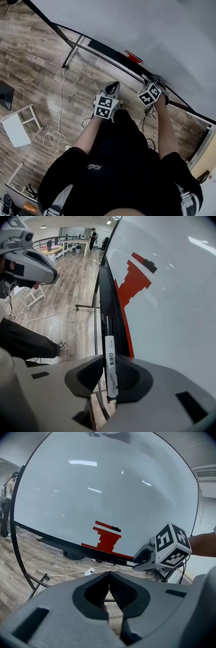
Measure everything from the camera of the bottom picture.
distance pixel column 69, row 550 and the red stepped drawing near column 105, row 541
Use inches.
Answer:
5.1 in
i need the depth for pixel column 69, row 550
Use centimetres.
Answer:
20.1 cm
